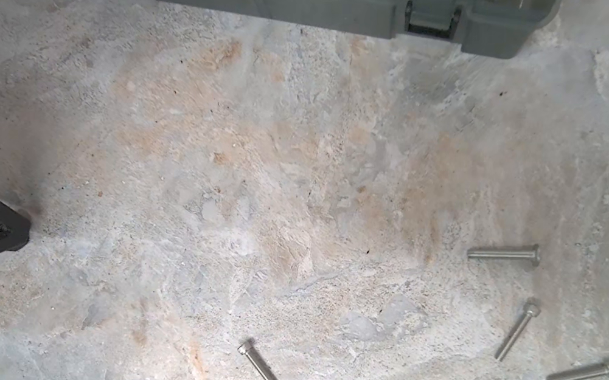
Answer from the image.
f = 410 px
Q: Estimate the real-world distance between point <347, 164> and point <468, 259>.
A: 8.9 centimetres.
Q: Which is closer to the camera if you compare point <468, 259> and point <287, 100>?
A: Point <468, 259>.
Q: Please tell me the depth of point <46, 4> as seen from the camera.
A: 31.6 centimetres.
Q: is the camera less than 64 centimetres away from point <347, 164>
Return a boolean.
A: True
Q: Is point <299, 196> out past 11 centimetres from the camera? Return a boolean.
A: True
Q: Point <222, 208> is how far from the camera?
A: 26.7 centimetres.
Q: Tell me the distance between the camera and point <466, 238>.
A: 23.4 centimetres.
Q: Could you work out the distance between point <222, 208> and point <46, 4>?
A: 18.5 centimetres.
